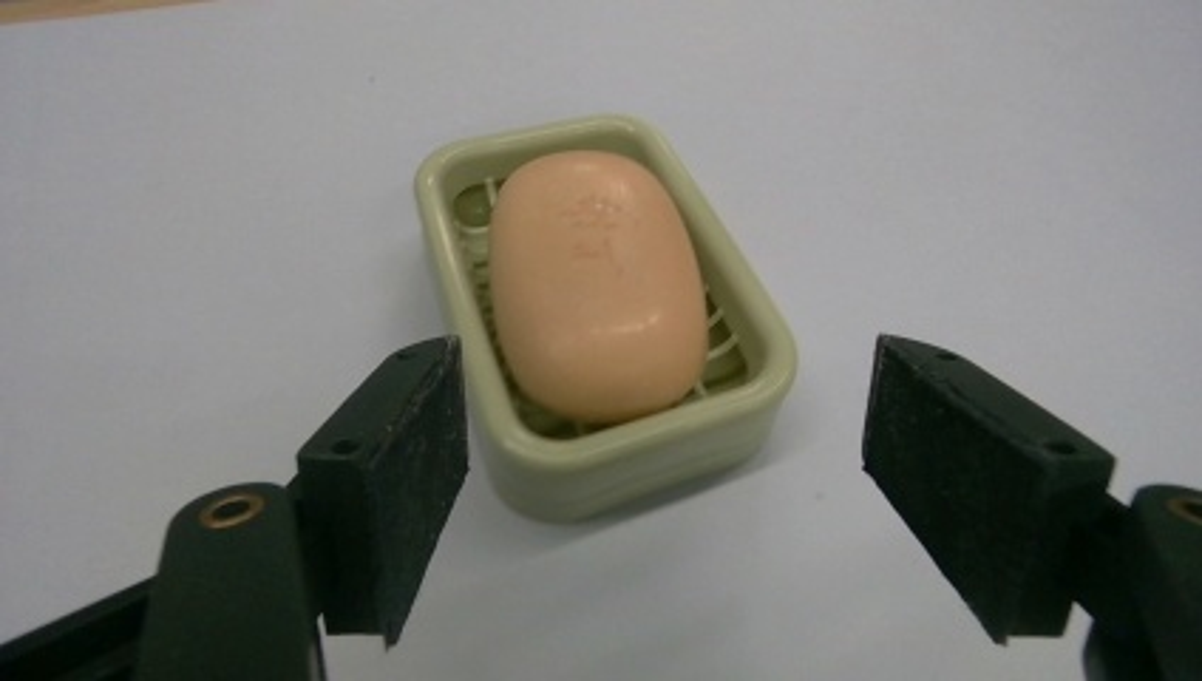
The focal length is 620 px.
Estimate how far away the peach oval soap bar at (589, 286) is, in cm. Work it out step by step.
Real size: about 5.5 cm
Endpoints: (495, 303), (696, 269)
Size in pixels = sqrt((696 - 495)^2 + (303 - 269)^2) = 204 px
Distance from the camera = focal length * real size / size in pixels = 620 * 5.5 / 204 = 16.7 cm
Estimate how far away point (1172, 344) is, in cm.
20.8
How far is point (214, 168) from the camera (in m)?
0.237
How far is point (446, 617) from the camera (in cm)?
15.0
